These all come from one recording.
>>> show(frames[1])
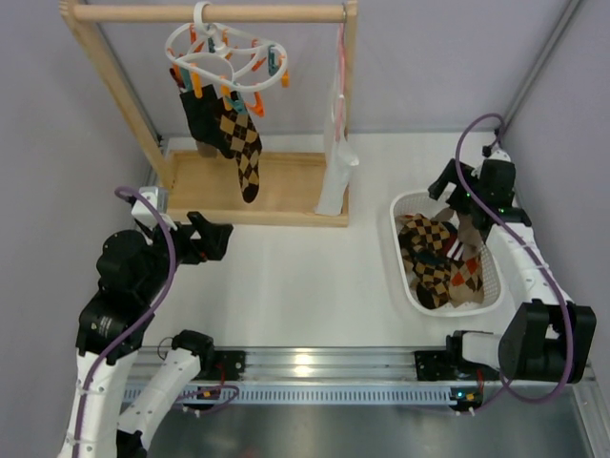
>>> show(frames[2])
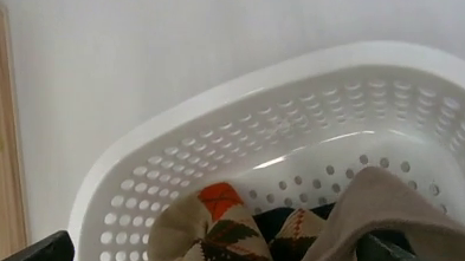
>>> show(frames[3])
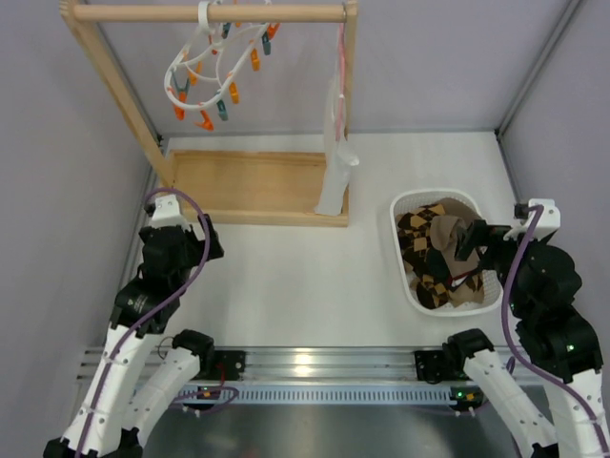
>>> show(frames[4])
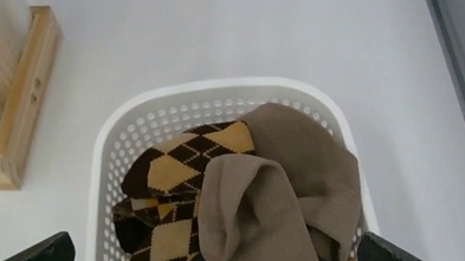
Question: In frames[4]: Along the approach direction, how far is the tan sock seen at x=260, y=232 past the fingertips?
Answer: Approximately 12.1 cm.

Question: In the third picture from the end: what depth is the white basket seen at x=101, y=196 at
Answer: Approximately 26.3 cm.

